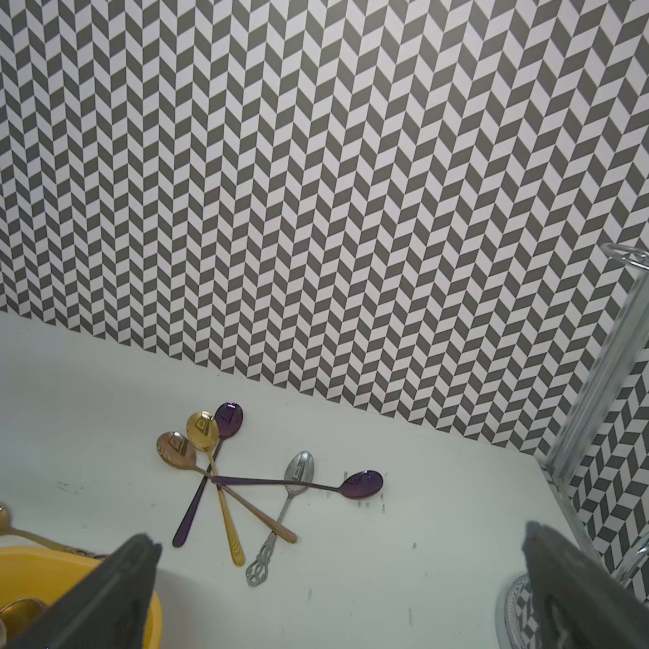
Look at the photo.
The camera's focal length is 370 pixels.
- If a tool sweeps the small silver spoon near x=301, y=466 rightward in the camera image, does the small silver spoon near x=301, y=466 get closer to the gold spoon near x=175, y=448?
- no
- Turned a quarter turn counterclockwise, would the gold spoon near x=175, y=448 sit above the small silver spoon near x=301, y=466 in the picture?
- no
